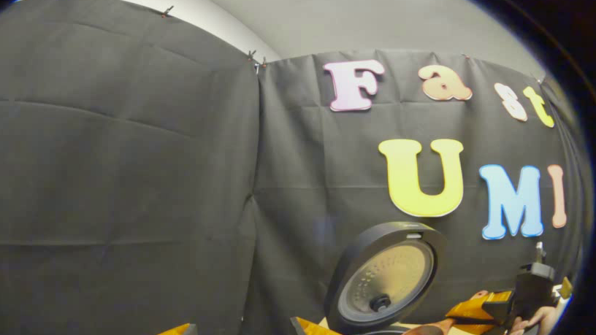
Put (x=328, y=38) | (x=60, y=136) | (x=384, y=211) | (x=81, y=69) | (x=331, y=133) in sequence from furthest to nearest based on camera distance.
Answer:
(x=328, y=38), (x=331, y=133), (x=384, y=211), (x=81, y=69), (x=60, y=136)

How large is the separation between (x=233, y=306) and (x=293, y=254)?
34.3 cm

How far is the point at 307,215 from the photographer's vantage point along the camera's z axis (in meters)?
0.885

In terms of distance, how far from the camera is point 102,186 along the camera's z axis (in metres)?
0.441

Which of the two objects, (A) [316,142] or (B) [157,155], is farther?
(A) [316,142]

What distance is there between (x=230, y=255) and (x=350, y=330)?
0.574m

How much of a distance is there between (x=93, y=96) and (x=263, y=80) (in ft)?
2.961

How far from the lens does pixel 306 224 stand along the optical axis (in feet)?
2.872

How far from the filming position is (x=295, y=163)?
97.3 centimetres

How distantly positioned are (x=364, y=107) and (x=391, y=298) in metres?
0.852

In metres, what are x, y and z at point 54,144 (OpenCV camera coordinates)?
(-0.570, -0.106, 0.333)

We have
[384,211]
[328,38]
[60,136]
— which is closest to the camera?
[60,136]

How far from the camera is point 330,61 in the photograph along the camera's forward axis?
112.9 centimetres

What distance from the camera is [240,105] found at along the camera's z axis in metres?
1.044

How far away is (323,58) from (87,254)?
137.4 cm

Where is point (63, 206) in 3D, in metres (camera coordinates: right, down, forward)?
(-0.538, 0.076, 0.331)

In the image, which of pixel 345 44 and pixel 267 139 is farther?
pixel 345 44

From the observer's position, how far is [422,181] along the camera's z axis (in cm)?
80.6

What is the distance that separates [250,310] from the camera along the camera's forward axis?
821 millimetres

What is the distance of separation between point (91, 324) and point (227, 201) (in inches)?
26.65

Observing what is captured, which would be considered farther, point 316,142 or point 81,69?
point 316,142

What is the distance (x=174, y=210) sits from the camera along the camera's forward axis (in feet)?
2.055

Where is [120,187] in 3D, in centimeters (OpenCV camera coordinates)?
(-46.7, 4.1, 48.7)
